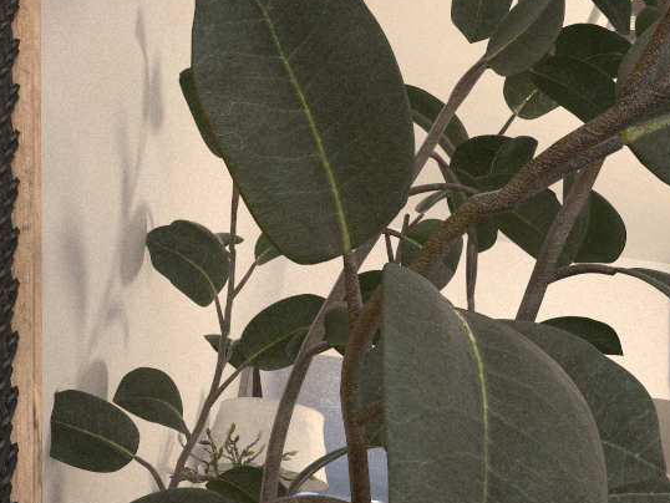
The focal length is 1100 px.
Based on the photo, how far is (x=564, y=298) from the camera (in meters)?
6.28

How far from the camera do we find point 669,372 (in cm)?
613

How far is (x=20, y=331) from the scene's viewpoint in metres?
0.80

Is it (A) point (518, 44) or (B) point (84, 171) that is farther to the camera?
(B) point (84, 171)

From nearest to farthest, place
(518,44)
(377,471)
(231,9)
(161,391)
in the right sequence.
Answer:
(231,9) < (518,44) < (161,391) < (377,471)

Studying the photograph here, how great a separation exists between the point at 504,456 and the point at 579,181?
51 cm

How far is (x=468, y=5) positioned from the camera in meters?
1.53

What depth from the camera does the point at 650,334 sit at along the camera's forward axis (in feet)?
20.4

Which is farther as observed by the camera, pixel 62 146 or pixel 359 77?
pixel 62 146

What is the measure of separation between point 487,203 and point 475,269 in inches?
43.6

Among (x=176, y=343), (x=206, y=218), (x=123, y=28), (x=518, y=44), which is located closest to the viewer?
(x=518, y=44)

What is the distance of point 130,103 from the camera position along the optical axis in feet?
5.73

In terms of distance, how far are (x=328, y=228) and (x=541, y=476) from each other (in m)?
0.22

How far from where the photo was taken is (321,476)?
3145 millimetres

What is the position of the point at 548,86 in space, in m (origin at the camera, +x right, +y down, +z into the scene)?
(0.27, -0.21, 1.38)

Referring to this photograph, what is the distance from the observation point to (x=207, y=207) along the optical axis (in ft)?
9.07

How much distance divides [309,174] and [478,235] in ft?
2.80

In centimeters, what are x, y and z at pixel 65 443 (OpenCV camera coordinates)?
(-37, 27, 154)

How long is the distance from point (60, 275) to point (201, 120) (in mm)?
558

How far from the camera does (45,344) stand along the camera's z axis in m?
1.43

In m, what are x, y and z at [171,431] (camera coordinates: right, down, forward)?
(-0.39, 0.43, 2.64)

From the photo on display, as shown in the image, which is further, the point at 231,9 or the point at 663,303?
the point at 663,303

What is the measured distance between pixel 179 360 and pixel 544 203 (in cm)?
162
